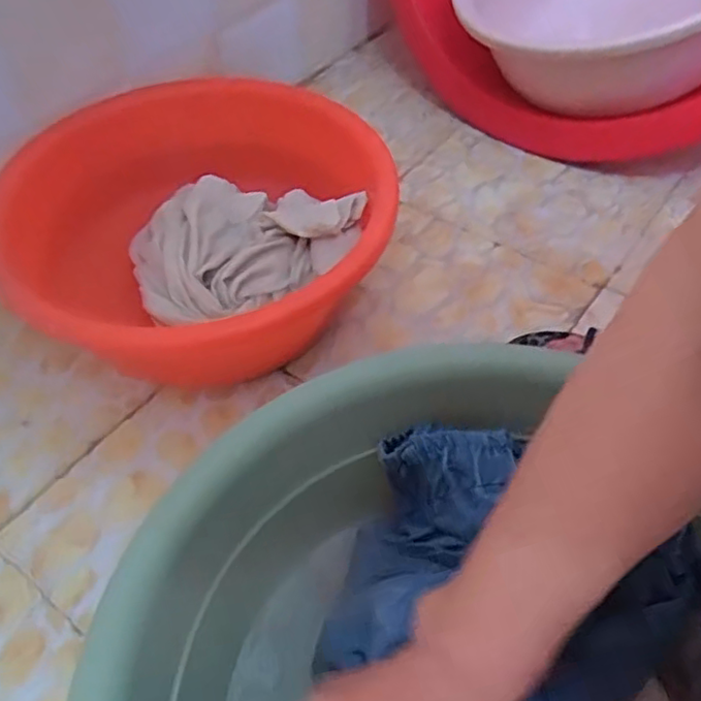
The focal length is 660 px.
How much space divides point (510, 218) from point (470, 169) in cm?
11.1

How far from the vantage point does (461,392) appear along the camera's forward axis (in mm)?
470

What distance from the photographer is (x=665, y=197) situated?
0.825 meters

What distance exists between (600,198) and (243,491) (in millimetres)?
621

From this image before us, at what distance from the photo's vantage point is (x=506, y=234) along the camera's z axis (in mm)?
791

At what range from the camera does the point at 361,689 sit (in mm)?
308

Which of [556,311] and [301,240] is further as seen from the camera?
[556,311]

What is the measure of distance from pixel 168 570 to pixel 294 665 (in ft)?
0.454

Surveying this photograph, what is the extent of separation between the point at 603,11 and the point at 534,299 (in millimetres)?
507

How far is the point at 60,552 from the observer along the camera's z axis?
54.6 cm

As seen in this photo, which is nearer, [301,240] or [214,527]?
[214,527]

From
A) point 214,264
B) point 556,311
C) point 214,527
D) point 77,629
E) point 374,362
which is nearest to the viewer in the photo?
point 214,527

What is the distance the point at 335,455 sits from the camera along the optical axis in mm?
466

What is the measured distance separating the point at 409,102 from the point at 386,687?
33.58 inches

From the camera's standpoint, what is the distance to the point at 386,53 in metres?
1.048

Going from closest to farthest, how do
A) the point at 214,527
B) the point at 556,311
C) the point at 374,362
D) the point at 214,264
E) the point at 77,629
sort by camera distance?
1. the point at 214,527
2. the point at 374,362
3. the point at 77,629
4. the point at 214,264
5. the point at 556,311

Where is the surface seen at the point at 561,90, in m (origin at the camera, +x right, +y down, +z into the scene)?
(0.264, -0.326, 0.844)

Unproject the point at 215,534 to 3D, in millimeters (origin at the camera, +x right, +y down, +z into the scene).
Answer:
(-85, 116, 411)

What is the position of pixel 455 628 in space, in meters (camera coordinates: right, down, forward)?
(0.050, 0.131, 0.308)

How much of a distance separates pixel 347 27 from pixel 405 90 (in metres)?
0.125

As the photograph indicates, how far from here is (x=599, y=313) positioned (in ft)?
2.355

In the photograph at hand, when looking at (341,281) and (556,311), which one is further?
(556,311)

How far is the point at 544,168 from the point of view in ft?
2.872
